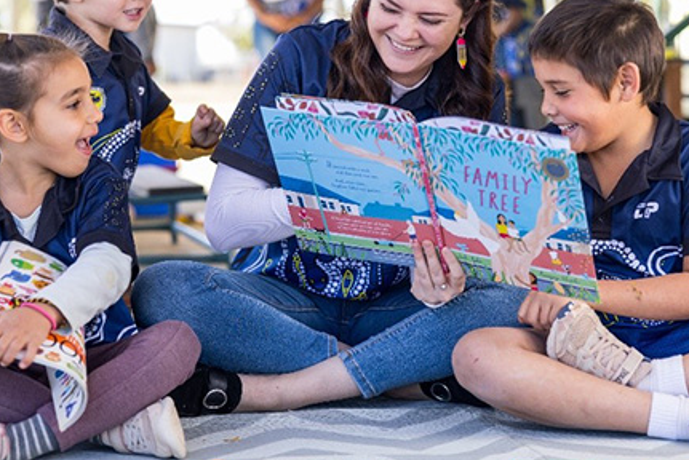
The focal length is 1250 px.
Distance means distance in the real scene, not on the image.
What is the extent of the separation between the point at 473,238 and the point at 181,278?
0.59 metres

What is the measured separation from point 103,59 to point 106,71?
23mm

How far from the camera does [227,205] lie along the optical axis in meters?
2.08

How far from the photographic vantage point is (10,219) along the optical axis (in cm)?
194

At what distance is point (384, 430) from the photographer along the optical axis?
2034 mm

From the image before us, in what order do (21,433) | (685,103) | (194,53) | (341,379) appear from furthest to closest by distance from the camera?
(194,53) > (685,103) > (341,379) > (21,433)

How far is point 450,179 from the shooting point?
1.81 meters

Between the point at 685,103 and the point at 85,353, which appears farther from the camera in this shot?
the point at 685,103

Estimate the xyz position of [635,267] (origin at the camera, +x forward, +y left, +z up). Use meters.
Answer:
(2.05, -0.48, -0.06)

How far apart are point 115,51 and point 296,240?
0.60 meters

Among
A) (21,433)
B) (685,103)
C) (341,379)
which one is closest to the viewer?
(21,433)

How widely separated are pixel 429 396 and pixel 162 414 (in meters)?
0.58

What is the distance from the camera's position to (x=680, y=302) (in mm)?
1963

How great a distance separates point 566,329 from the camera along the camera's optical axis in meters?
1.94

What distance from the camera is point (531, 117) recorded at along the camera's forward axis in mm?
5985

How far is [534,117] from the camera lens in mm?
6005

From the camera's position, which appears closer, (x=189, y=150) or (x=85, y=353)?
(x=85, y=353)

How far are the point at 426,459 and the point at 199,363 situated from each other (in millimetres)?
527

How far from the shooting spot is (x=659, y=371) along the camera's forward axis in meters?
1.99

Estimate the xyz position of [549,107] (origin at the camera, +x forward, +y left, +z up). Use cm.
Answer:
(200, -33, 20)

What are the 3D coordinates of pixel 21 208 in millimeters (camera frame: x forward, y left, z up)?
(1961, 505, 34)

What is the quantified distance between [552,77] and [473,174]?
1.02 feet

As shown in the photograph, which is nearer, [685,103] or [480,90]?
[480,90]
